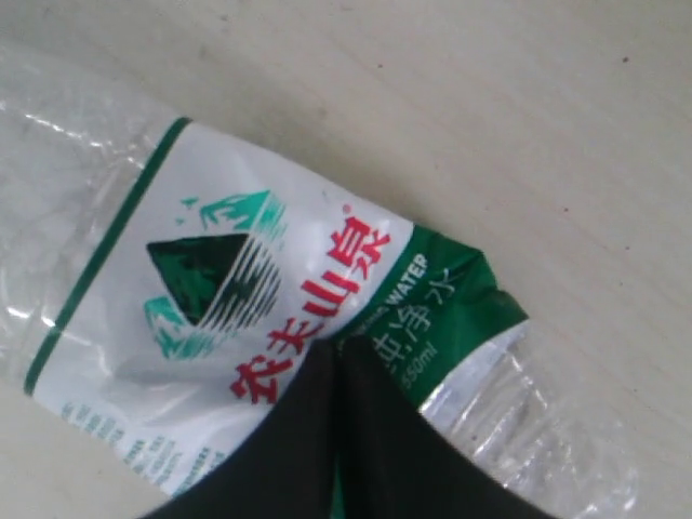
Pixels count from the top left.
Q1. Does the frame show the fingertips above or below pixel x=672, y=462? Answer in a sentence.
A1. In the frame, the fingertips are above pixel x=672, y=462.

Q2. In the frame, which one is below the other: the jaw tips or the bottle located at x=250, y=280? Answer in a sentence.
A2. In the frame, the jaw tips are below the bottle located at x=250, y=280.

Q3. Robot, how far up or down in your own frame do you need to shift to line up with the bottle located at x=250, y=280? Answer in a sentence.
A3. The up/down offset of the bottle located at x=250, y=280 from the tool axis, in the gripper's own frame, is 28 millimeters up.

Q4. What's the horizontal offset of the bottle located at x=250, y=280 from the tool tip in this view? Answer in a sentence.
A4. Measured left/right from the fingertips, the bottle located at x=250, y=280 sits 18 millimeters to the left.

